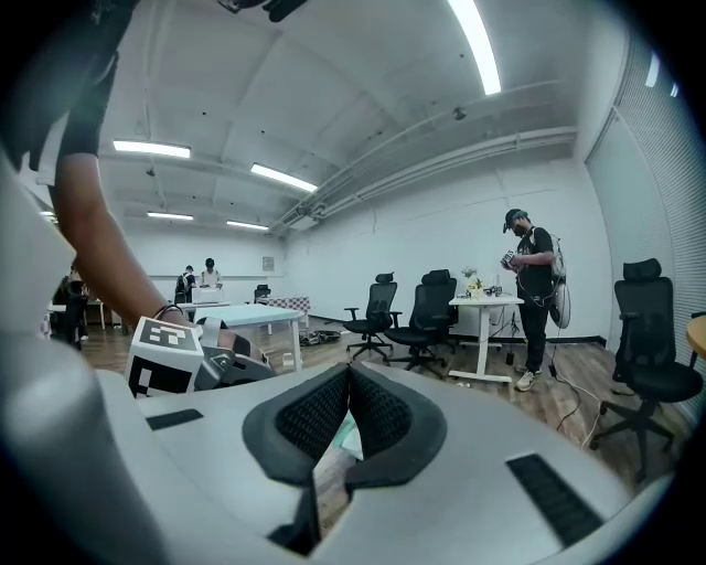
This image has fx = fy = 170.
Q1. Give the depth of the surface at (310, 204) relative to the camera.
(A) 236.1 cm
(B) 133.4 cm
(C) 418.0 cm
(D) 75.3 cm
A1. C

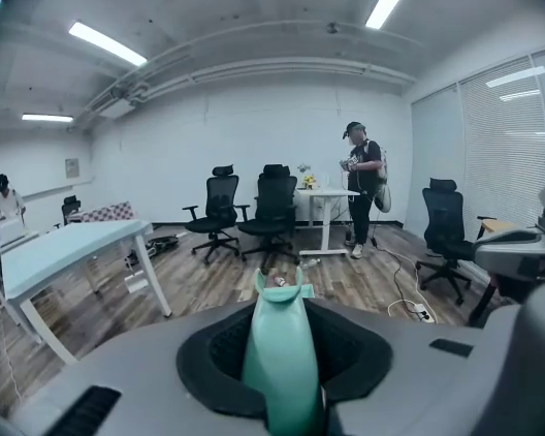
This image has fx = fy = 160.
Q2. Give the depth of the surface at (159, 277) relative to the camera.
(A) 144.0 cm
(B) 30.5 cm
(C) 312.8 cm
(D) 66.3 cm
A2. A

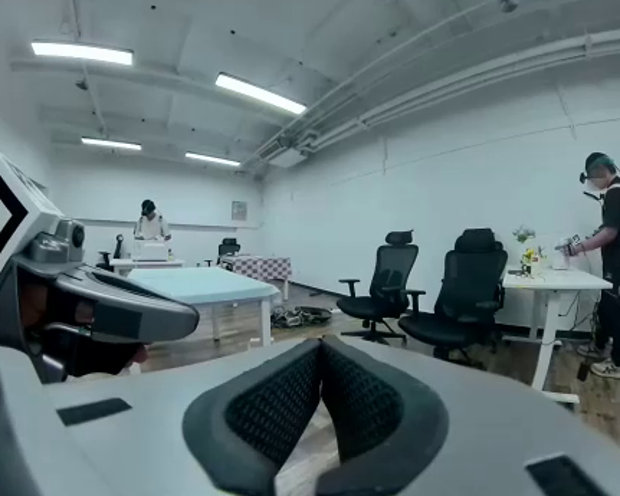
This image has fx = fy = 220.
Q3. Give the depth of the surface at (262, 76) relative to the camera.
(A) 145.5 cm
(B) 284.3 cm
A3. B

